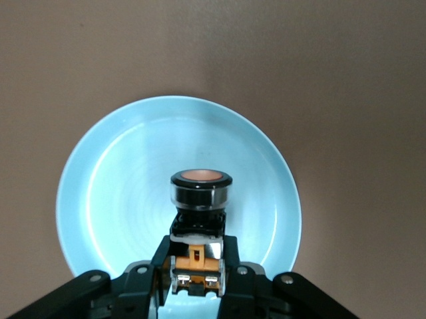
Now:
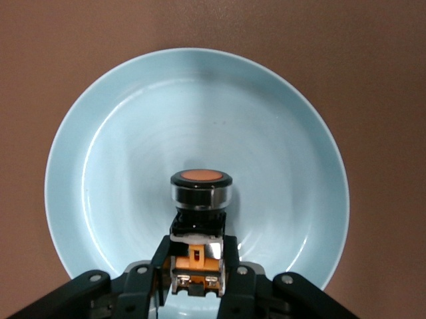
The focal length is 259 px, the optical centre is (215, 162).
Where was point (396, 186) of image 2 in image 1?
[338, 209]
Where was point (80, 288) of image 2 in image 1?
on the gripper
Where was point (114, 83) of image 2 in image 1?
[122, 117]
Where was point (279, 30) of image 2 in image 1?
[256, 83]
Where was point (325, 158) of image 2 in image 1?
[285, 186]
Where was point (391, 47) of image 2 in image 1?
[338, 104]
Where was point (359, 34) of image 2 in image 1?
[316, 92]
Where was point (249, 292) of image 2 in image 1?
on the gripper
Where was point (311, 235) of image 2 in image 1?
[272, 244]
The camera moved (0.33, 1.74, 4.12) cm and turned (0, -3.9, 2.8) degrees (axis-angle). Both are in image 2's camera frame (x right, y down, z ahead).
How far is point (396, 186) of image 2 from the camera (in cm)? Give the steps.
Match in image 1: (338, 209)
Lens distortion: small
With the camera's turn undone = (338, 209) rotated by (0, 3.9, -2.8) degrees = (363, 204)
Shift in x = 363 − 396 = -33 px
Pixels from centre = 363 − 215 = 148 px
Depth = (focal length × move right − pixels from centre × move ahead) / shift = (259 × 0.33 − 148 × 4.12) / (-33) = (85.47 − 609.76) / (-33) = -524.29 / (-33) = 15.9 cm
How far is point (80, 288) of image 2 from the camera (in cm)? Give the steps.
Match in image 1: it moves with the camera, so can't triangulate
Estimated depth ≈ 10.3 cm
